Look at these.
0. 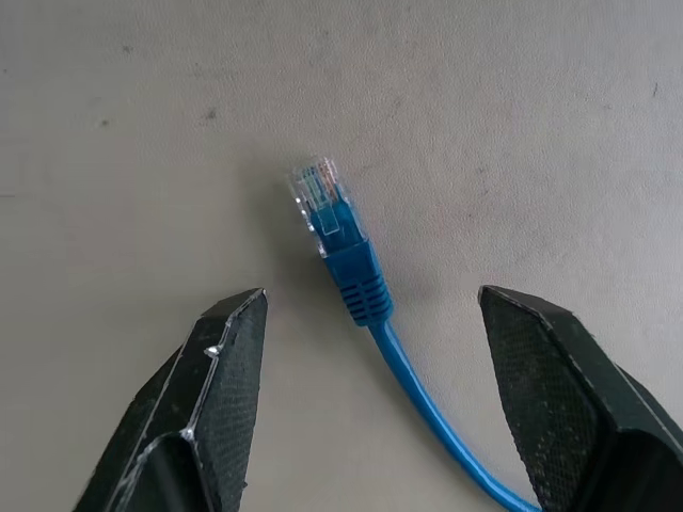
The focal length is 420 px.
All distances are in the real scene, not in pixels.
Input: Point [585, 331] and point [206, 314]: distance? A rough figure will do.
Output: approximately 3 in
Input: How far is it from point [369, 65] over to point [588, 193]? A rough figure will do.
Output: approximately 3 in
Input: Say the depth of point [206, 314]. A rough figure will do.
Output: approximately 3 in
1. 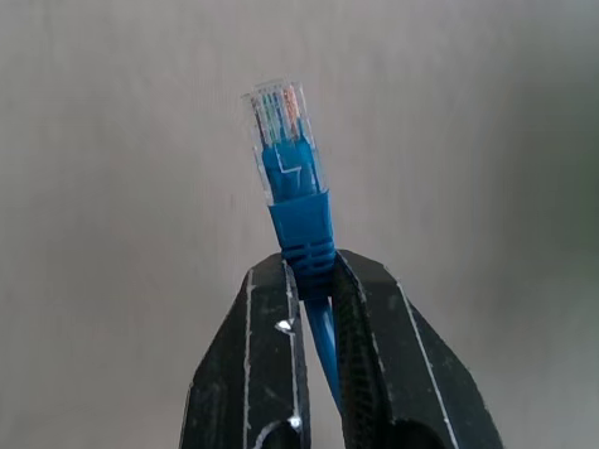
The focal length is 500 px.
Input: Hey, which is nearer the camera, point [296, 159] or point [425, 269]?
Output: point [296, 159]
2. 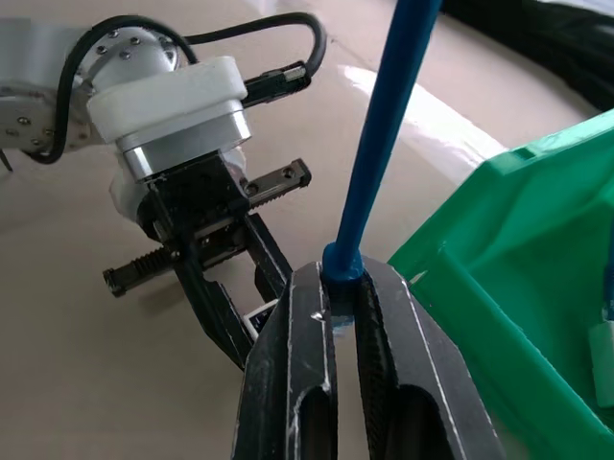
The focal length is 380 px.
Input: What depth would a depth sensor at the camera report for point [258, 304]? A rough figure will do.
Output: approximately 8 in
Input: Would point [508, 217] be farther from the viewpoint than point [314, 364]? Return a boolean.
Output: true
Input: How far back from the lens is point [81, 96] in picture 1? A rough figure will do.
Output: approximately 5 in
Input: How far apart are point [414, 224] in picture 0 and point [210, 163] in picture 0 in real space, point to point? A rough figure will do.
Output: approximately 2 in
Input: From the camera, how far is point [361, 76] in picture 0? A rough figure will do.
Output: approximately 4 in
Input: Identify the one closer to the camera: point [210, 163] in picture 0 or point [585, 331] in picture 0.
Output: point [585, 331] in picture 0
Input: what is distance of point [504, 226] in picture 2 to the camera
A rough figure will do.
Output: approximately 7 in
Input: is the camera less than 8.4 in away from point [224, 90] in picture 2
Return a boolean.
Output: true
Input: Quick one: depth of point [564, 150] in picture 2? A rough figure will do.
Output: approximately 6 in
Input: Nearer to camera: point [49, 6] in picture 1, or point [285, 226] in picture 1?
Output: point [285, 226] in picture 1
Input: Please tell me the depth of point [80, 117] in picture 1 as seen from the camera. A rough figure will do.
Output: approximately 5 in
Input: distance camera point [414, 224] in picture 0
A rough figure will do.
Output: approximately 4 in
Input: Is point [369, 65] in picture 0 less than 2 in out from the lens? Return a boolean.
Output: false
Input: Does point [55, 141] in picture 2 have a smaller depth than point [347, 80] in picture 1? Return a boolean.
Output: false
